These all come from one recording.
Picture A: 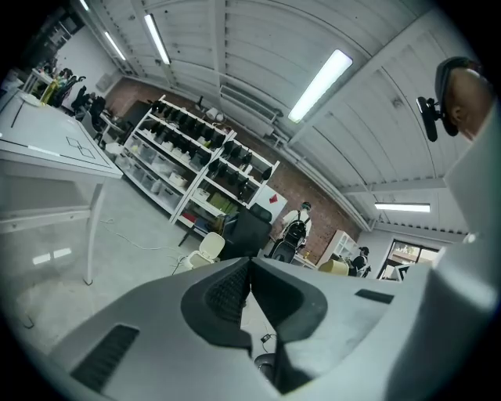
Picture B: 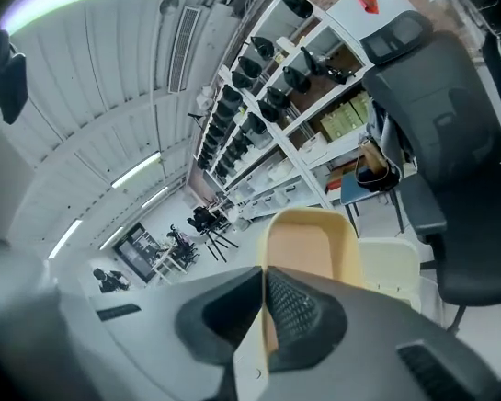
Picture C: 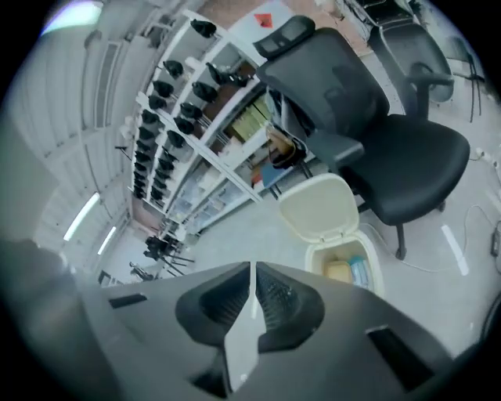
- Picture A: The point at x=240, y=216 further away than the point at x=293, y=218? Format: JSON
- {"answer": false}
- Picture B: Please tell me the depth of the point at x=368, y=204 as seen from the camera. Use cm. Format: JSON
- {"answer_cm": 108}
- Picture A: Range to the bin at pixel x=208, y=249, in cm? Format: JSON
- {"answer_cm": 102}
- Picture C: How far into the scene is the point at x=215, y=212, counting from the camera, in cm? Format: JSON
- {"answer_cm": 201}
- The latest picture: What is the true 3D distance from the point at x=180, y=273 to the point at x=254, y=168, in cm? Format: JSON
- {"answer_cm": 224}
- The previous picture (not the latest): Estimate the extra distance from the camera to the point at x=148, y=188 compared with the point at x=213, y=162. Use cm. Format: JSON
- {"answer_cm": 187}
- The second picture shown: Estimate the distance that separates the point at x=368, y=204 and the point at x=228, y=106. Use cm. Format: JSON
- {"answer_cm": 185}
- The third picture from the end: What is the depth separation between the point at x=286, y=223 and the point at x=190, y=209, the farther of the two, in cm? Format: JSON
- {"answer_cm": 44}
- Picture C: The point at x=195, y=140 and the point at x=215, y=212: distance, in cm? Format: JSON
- {"answer_cm": 123}
